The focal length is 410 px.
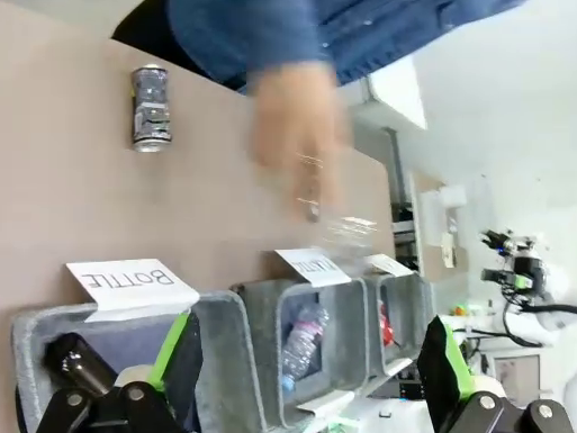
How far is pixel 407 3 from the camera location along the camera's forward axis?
1.867 feet

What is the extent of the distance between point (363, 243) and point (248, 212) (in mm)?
436

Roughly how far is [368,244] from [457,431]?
0.990 metres

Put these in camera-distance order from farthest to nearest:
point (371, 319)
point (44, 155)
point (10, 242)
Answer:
1. point (371, 319)
2. point (44, 155)
3. point (10, 242)

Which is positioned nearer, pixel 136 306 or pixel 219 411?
pixel 136 306

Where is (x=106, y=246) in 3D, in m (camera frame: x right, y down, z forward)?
(-0.226, 0.037, 0.473)

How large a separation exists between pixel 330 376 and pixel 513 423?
757 mm

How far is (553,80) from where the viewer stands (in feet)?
8.921

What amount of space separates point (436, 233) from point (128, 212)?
1971 millimetres

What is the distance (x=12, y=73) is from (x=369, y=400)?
1068 millimetres

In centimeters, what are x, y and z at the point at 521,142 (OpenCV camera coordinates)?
(201.1, -65.3, 310.1)

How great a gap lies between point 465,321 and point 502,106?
2.184 meters

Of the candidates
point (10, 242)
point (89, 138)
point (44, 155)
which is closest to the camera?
point (10, 242)

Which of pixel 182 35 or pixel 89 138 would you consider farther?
pixel 182 35

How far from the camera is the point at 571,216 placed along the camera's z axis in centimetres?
280.3

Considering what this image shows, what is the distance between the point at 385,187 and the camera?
1.211 m

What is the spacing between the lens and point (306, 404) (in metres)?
0.654

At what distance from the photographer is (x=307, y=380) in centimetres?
74.2

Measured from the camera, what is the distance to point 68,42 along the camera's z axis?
17.78 inches

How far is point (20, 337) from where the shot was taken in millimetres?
311

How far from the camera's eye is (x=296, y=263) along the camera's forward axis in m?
0.682

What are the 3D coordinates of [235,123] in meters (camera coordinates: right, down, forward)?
(-0.093, -0.165, 0.706)

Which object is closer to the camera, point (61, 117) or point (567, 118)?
point (61, 117)
